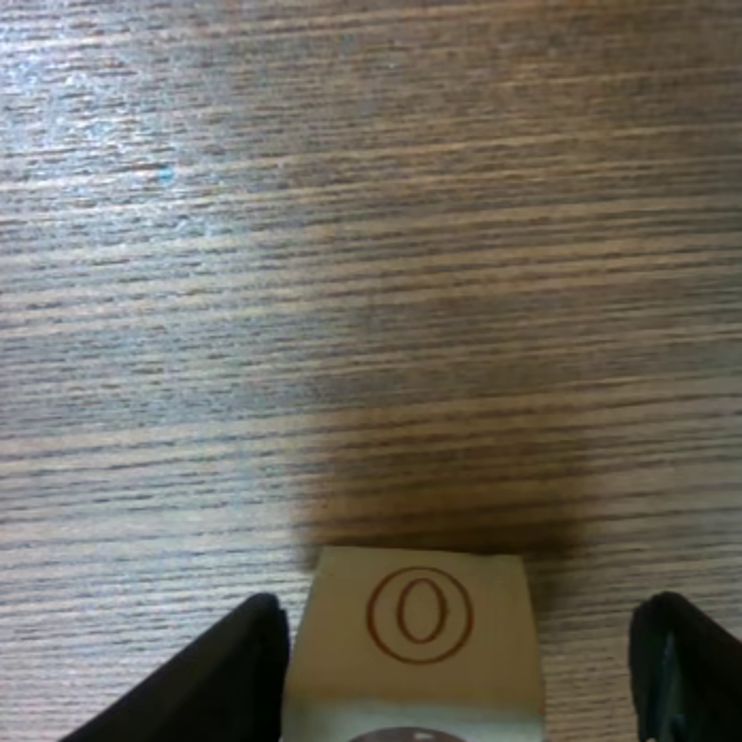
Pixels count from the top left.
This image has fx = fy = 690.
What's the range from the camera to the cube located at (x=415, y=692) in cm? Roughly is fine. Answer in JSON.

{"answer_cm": 8}

